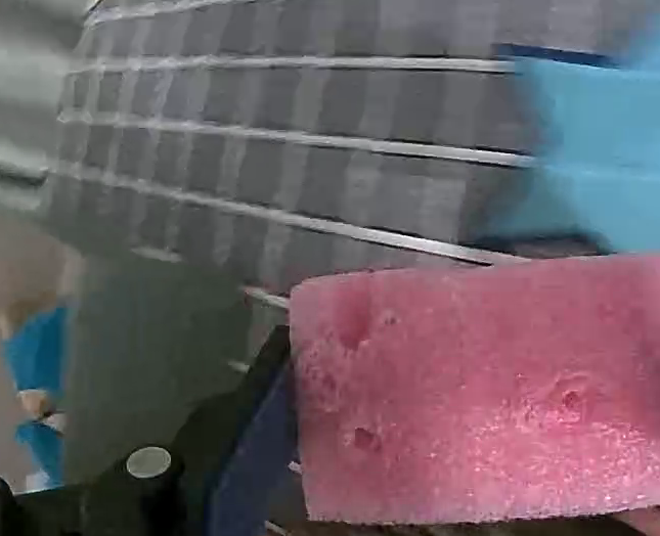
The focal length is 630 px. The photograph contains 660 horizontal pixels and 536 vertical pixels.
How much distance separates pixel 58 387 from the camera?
0.832 ft

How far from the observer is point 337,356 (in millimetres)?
113

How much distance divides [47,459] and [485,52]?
237 millimetres

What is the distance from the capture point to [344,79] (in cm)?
25.3

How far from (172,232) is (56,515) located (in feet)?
0.776

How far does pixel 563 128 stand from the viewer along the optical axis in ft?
0.648

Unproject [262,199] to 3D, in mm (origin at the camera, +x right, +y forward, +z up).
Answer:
(-30, 275, 29)

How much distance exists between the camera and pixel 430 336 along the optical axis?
0.354 feet

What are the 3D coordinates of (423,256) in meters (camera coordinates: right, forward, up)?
(0.034, 0.227, 0.004)

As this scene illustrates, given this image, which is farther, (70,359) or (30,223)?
(30,223)

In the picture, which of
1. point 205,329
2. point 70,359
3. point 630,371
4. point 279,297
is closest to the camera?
point 630,371

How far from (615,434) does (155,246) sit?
0.865 feet

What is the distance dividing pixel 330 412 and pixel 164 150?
24.2 cm

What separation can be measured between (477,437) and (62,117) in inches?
14.90

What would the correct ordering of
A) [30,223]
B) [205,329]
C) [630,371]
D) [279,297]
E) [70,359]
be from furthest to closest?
1. [30,223]
2. [279,297]
3. [205,329]
4. [70,359]
5. [630,371]

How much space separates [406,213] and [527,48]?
0.245ft

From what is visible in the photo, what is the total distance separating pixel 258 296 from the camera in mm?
276

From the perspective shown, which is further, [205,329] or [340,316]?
[205,329]

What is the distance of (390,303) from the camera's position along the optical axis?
111 millimetres

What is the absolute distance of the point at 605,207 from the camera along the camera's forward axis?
0.618ft

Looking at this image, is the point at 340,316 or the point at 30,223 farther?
the point at 30,223

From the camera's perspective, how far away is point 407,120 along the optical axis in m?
0.234

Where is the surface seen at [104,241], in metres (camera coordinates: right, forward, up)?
(-0.131, 0.351, 0.011)
